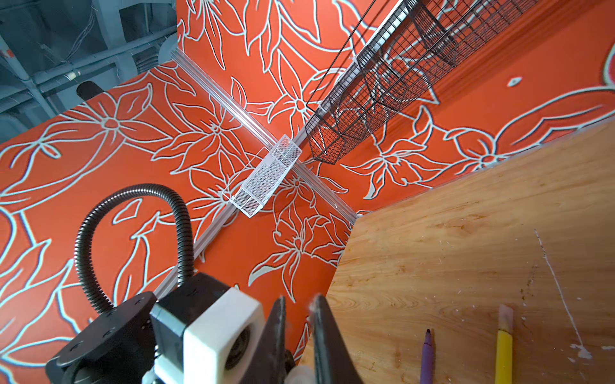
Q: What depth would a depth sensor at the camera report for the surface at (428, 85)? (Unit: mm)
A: approximately 494 mm
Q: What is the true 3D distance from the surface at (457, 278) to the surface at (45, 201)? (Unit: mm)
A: approximately 931 mm
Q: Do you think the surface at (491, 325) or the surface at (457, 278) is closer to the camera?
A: the surface at (491, 325)
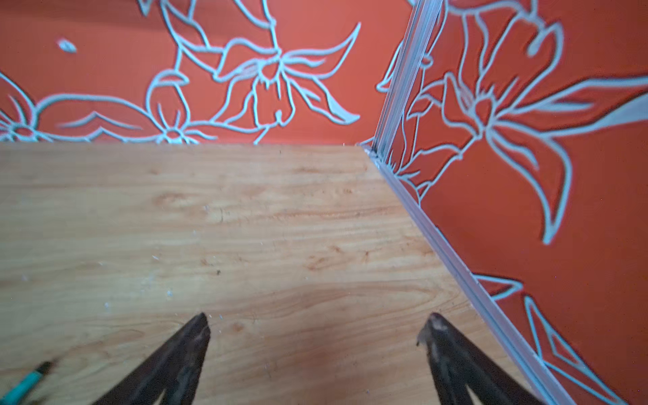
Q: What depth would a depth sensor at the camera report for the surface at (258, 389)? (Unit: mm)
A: approximately 182 mm
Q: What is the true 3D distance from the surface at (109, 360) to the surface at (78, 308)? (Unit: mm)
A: approximately 63 mm
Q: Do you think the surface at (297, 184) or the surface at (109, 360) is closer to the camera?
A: the surface at (109, 360)
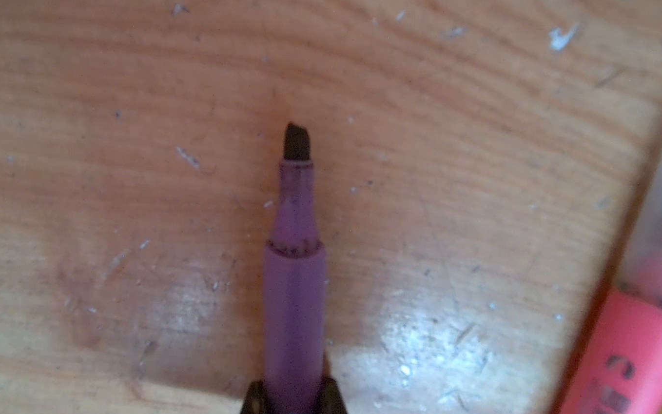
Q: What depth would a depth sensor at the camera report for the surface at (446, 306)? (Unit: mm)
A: approximately 94 mm
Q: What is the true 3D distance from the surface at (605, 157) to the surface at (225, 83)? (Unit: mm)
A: approximately 92 mm
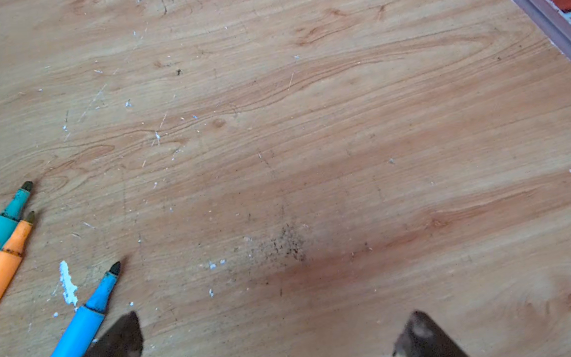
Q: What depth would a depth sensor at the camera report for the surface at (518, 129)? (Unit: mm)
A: approximately 230 mm
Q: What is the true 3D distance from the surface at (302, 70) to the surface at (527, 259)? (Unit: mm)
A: approximately 184 mm
